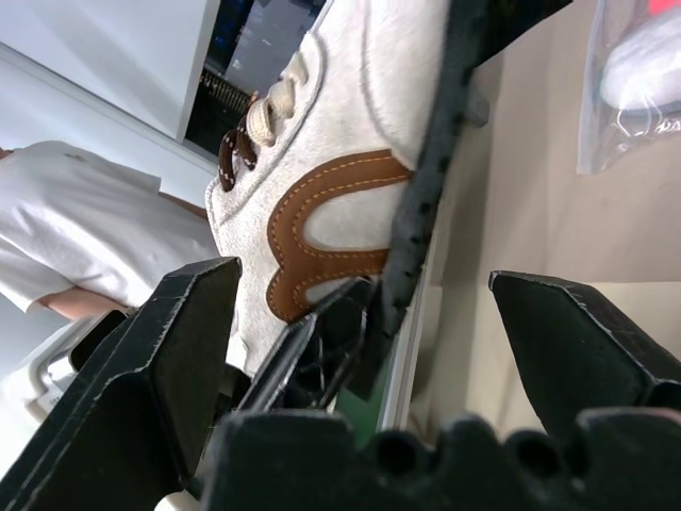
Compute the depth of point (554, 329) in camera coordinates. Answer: 7.8 cm
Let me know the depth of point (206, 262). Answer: 9.2 cm
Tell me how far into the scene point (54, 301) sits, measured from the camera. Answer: 95.2 cm
